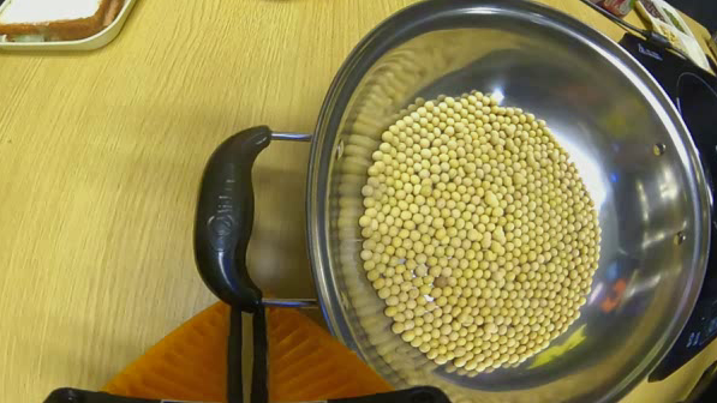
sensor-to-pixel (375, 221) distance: 19.6 cm
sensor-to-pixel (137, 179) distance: 17.7 cm
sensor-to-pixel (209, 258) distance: 11.5 cm
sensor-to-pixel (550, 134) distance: 23.9 cm
